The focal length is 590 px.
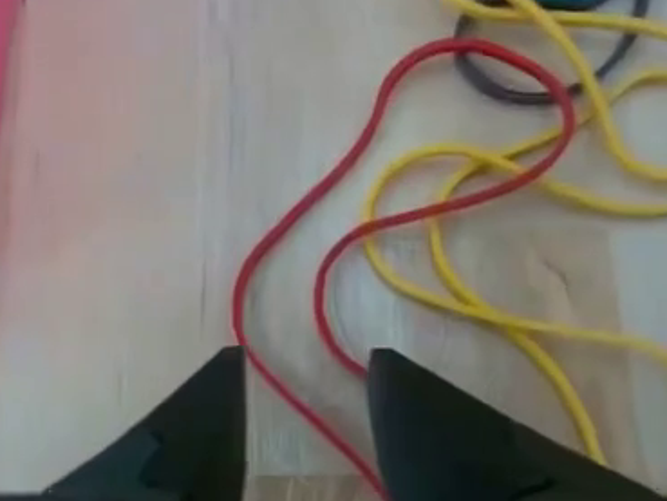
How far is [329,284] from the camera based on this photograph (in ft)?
0.407

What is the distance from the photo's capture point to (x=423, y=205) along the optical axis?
0.129m

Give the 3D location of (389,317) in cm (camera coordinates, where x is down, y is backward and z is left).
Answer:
(1.4, -12.3, -1.1)

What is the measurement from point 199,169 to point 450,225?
0.184ft

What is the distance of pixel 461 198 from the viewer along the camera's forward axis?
12.6 centimetres

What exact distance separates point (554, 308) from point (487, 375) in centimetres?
1.9

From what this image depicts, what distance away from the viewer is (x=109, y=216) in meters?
0.127

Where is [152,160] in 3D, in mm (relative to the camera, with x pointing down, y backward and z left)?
(-21, -130, 41)

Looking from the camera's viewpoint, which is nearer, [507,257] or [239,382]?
[239,382]

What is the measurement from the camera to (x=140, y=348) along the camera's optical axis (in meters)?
0.120

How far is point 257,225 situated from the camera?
127 mm

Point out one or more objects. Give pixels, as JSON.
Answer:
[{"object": "red band", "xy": [295, 266]}]

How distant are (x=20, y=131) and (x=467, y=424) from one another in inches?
4.61

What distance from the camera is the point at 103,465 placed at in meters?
0.060

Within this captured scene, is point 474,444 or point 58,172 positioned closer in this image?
point 474,444

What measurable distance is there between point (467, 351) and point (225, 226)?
0.186 ft

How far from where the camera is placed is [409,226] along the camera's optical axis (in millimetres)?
127
